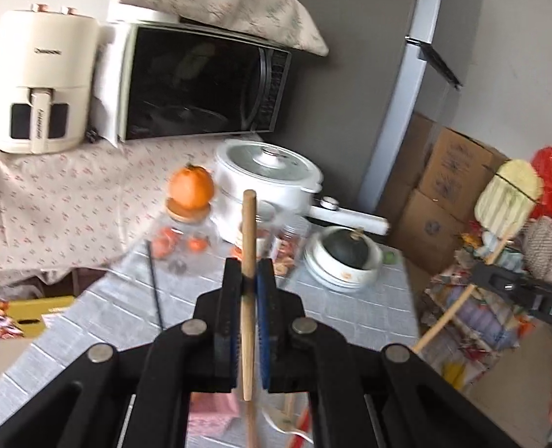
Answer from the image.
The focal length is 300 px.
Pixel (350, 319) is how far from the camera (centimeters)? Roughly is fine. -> I'd say 56 cm.
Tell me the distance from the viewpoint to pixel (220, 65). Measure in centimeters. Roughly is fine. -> That's 61 cm.
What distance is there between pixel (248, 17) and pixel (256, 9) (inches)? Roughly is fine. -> approx 1 in
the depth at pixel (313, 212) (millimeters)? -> 695 mm, roughly.
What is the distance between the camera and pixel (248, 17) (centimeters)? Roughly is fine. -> Looks like 56 cm.
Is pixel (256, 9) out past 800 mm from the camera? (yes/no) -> no
